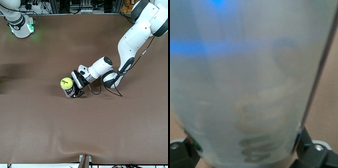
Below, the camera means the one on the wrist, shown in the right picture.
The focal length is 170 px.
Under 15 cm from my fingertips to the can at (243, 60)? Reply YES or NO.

YES.

